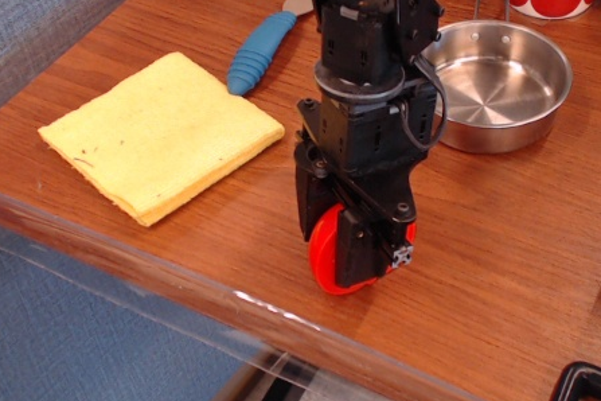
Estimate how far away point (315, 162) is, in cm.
40.4
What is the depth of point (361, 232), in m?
0.36
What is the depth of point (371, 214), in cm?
36.7
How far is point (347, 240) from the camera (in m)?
0.38
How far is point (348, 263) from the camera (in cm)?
38.2
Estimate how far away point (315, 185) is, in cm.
40.8
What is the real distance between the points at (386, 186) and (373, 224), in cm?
1.8
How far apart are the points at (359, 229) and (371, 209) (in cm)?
1.1
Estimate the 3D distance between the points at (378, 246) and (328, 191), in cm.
6.0
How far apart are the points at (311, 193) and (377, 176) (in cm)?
5.4
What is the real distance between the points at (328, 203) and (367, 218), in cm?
5.8
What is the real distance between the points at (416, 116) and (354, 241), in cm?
6.3
